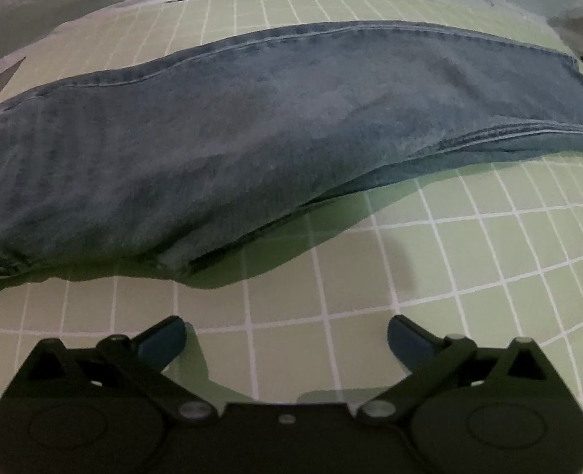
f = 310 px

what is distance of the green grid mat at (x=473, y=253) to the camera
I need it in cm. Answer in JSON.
{"result_cm": 17.4}
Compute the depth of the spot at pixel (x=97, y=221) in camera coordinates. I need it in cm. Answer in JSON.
{"result_cm": 14.6}
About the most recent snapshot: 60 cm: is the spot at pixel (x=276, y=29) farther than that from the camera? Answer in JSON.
{"result": false}
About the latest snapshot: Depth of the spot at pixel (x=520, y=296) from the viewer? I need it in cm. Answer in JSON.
{"result_cm": 16.0}
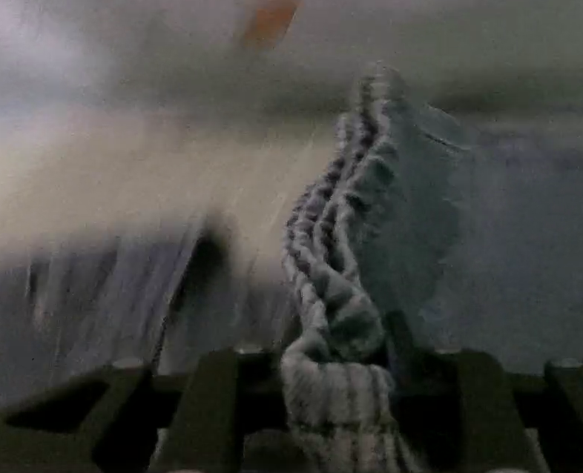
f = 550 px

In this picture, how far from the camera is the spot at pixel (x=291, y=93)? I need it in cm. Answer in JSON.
{"result_cm": 45.9}
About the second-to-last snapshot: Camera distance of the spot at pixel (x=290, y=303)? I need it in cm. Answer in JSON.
{"result_cm": 16.1}
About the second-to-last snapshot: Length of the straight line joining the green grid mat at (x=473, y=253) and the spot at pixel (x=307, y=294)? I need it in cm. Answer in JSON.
{"result_cm": 10.8}
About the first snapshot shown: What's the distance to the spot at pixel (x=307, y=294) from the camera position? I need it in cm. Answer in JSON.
{"result_cm": 16.3}
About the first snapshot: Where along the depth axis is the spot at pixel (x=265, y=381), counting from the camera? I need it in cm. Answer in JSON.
{"result_cm": 14.2}
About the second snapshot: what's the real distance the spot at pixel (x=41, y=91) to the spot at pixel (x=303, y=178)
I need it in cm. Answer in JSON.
{"result_cm": 38.7}
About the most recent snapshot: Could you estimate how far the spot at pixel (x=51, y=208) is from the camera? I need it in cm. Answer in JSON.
{"result_cm": 51.2}
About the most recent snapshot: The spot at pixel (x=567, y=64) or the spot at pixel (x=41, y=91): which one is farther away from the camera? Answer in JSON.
{"result": "spot at pixel (x=41, y=91)"}
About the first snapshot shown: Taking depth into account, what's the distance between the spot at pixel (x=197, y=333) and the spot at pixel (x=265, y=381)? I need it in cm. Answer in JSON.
{"result_cm": 4.3}
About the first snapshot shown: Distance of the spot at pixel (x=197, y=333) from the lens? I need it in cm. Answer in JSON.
{"result_cm": 15.3}
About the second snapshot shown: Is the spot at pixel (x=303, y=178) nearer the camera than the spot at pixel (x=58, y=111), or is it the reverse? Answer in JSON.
{"result": "spot at pixel (x=303, y=178)"}
